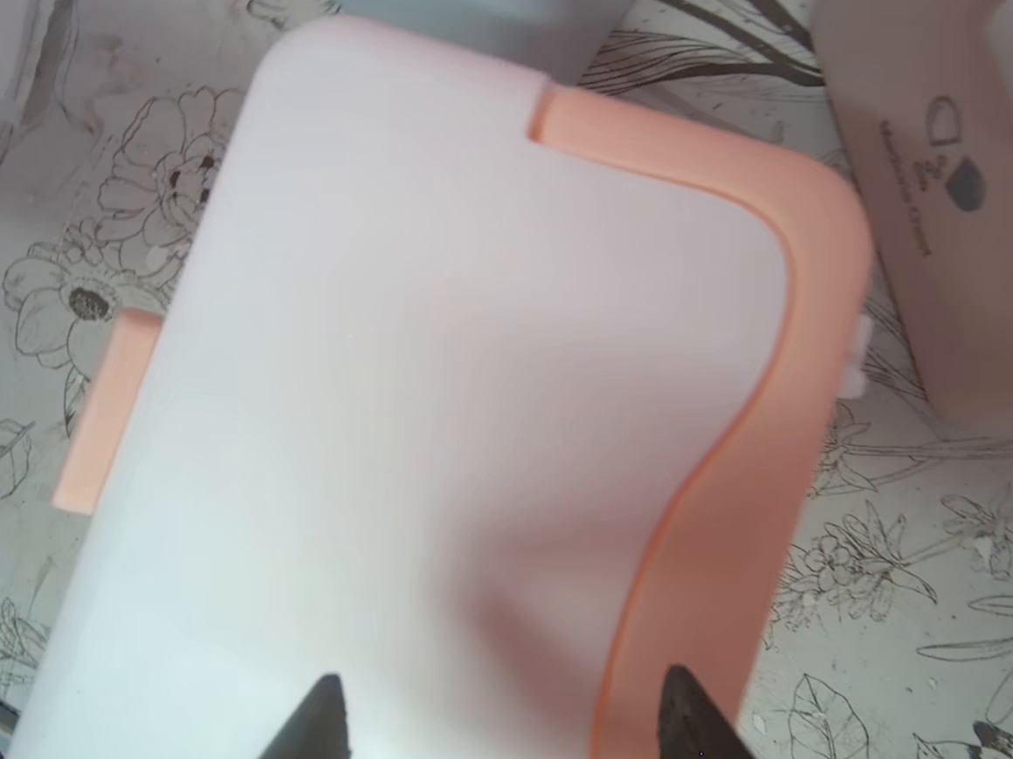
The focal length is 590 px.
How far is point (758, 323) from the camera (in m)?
0.127
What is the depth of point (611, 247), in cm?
13.1
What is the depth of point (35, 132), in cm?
32.0
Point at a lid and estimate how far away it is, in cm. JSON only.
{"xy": [405, 402], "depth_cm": 13.2}
